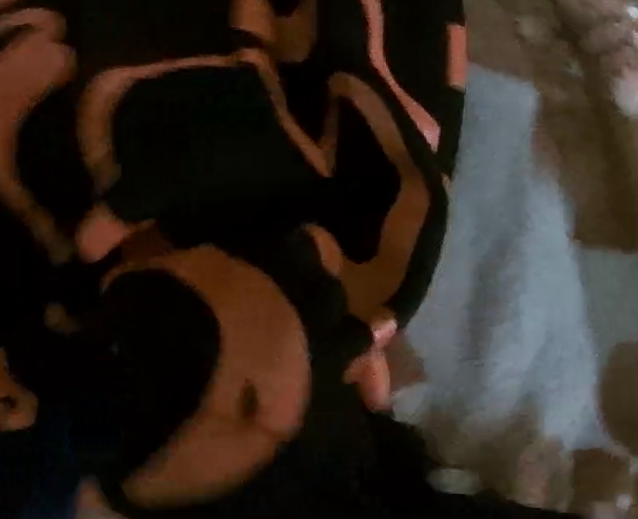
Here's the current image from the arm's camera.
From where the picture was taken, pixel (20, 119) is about 0.097 m away.
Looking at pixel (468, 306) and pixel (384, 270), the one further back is pixel (468, 306).
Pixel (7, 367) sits 0.108 m from the camera.
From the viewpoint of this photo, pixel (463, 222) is 0.119 m away.
